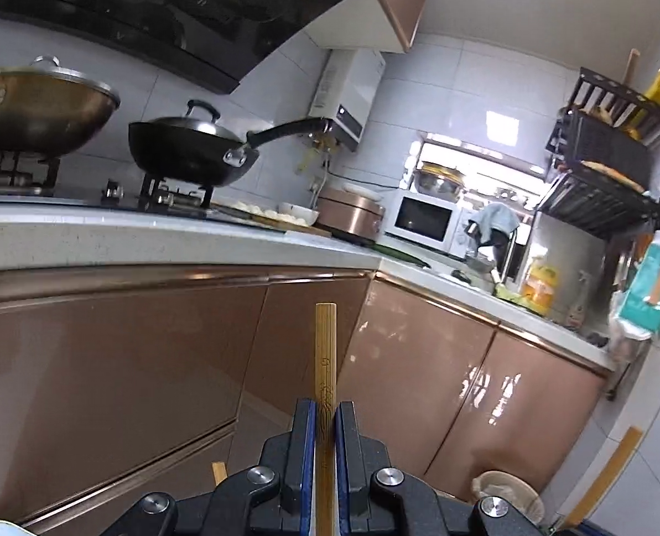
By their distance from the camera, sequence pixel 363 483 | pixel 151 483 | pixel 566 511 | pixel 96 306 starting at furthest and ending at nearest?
pixel 566 511, pixel 151 483, pixel 96 306, pixel 363 483

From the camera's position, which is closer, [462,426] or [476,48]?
[462,426]

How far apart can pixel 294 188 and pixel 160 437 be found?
1.299 metres

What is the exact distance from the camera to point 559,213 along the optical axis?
1.267 meters

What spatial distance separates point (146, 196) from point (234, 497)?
2.245 ft

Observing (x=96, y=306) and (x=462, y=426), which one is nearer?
(x=96, y=306)

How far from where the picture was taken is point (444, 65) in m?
1.565

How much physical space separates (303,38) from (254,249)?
3.916 feet

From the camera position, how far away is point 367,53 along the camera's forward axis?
139.8cm

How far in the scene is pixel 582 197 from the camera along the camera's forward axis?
3.159 feet

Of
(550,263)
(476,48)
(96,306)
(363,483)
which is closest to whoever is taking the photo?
(363,483)

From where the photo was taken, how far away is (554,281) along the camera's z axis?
1.289 meters

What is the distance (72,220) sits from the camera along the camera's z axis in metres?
0.254

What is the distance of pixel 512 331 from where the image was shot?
37.35 inches

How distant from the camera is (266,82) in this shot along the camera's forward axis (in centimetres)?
116.4

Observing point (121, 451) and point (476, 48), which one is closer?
point (121, 451)

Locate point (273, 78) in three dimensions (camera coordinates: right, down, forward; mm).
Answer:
(-215, -753, 1183)

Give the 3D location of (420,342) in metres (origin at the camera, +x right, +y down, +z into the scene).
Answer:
(0.299, 0.239, 1.080)

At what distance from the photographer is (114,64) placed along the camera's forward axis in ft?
2.096

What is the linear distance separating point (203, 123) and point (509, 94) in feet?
5.109

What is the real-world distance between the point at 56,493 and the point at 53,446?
0.282 feet

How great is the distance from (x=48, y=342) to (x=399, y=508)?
363 millimetres

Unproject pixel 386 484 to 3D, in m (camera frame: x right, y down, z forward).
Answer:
(0.014, 0.051, 0.069)
